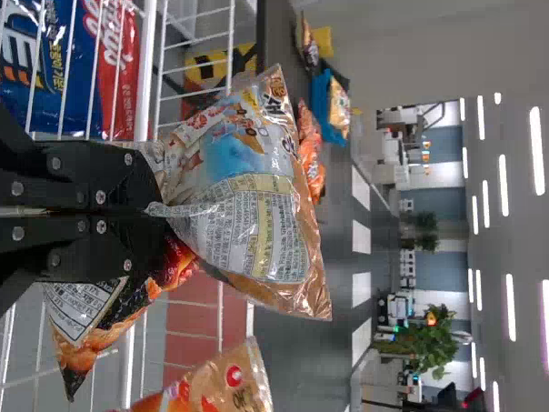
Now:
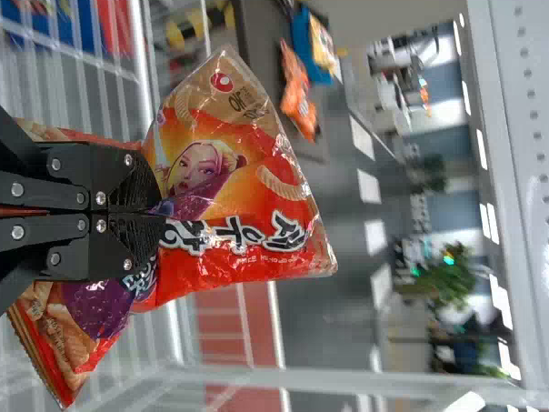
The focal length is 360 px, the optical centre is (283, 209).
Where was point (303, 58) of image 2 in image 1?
[318, 119]
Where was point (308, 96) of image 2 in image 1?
[319, 158]
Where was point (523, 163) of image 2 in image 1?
out of view
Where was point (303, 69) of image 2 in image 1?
[317, 130]
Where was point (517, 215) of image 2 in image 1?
out of view
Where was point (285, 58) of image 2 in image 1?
[302, 119]
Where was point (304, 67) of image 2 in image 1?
[318, 128]
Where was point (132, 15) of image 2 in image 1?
[144, 96]
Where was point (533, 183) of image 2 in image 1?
out of view
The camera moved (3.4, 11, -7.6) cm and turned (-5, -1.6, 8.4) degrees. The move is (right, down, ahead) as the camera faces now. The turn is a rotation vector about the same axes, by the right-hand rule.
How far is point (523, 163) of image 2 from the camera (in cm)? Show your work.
In image 1: out of view, so can't triangulate
Estimated depth ≈ 26.8 cm
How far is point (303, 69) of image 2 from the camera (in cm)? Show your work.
In image 1: (317, 130)
Lens distortion: small
Corrected for the turn = (317, 130) rotated by (5, 1.6, -8.4) degrees = (314, 91)
Shift in y = 91 − 69 = 22 px
Pixels from centre = 91 − 209 = -118 px
Depth = (focal length × move down − pixels from centre × move ahead) ÷ shift = (360 × 11 − (-118) × (-7.6)) ÷ 22 = (3960 − 896.8) ÷ 22 = 3063.2 ÷ 22 = 139.2 cm
